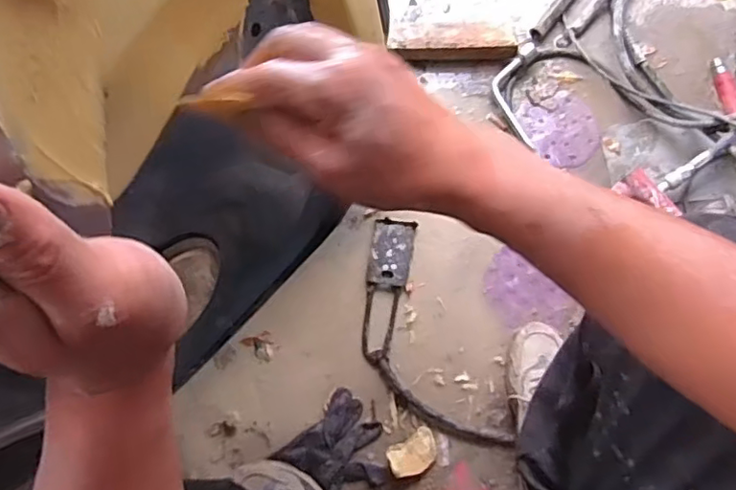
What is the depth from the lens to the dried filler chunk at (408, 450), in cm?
81.5
